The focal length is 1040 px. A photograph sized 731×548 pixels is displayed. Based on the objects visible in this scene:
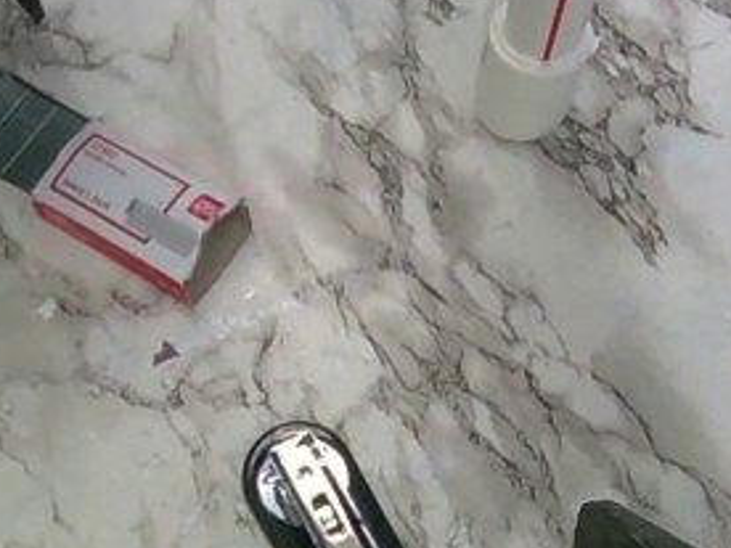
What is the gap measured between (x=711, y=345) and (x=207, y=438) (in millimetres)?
172

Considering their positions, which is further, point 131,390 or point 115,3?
point 115,3

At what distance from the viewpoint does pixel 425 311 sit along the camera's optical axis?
0.36 metres

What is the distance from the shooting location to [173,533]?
32.6cm

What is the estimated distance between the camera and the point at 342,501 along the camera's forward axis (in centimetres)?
30.9

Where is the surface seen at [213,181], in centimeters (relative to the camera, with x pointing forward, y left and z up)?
(38.0, 5.6, 3.3)

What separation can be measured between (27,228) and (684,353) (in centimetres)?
23.3

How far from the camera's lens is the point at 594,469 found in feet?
1.10

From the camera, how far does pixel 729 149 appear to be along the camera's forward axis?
0.39m

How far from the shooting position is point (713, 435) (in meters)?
0.34

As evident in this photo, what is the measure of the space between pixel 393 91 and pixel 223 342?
0.12 meters

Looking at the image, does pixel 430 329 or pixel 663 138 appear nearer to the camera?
pixel 430 329

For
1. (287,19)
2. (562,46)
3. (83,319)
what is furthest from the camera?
(287,19)

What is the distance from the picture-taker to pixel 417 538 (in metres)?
0.33

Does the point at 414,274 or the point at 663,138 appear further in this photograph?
the point at 663,138

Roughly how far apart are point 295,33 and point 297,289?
4.21 inches

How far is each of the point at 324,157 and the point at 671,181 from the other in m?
0.12

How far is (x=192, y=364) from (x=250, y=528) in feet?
0.20

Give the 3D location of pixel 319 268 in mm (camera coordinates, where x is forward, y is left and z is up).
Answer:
(366, 17, 1)

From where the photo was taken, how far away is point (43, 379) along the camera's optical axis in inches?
13.68

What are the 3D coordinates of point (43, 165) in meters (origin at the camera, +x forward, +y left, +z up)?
(0.366, 0.113, 0.038)

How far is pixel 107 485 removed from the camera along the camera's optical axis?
332mm

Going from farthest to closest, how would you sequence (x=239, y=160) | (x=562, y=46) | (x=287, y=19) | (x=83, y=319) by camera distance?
(x=287, y=19), (x=239, y=160), (x=83, y=319), (x=562, y=46)
